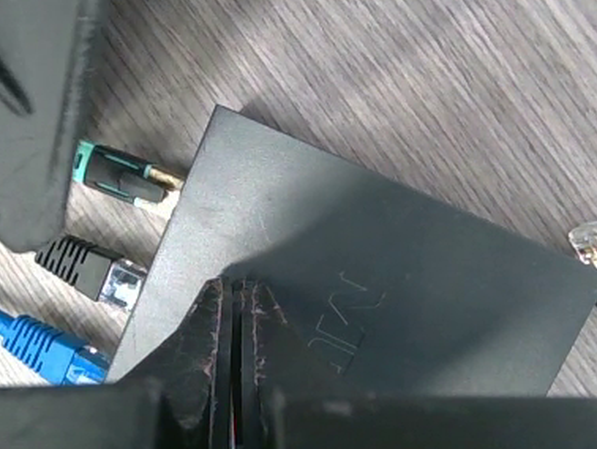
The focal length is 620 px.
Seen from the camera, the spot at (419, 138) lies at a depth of 0.169 metres.
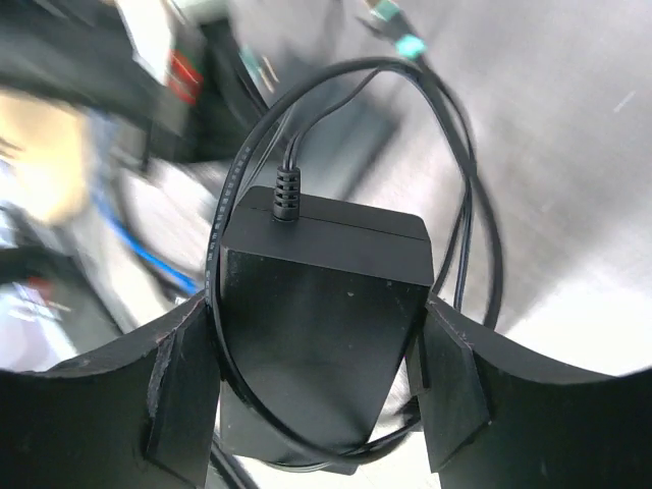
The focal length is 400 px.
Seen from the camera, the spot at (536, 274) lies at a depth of 0.240 metres.
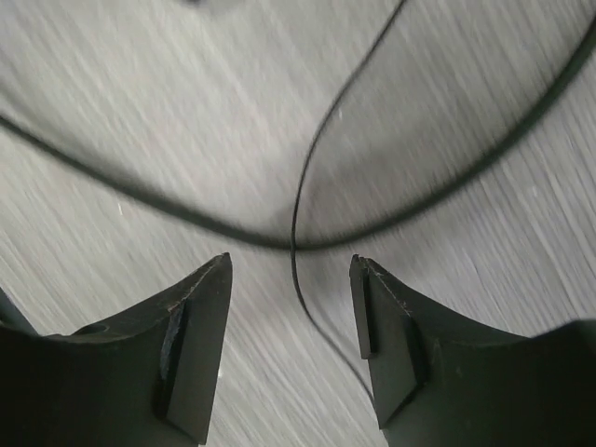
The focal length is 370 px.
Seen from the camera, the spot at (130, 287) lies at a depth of 0.212 metres.
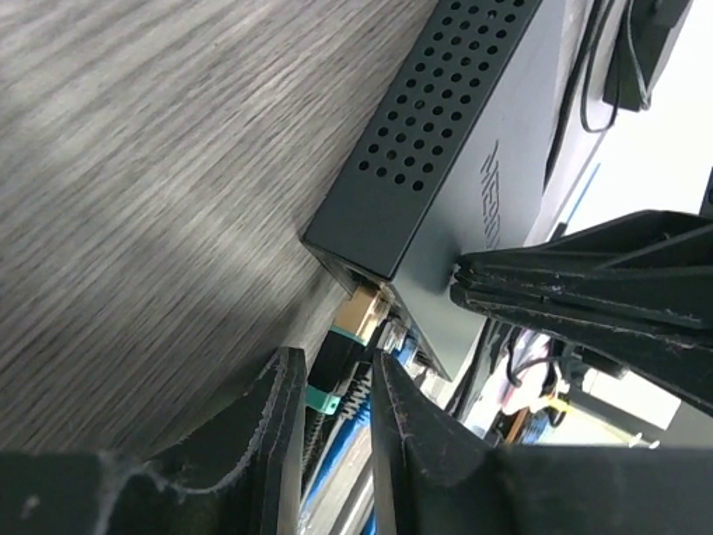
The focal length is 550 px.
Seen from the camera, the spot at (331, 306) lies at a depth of 0.165 metres.
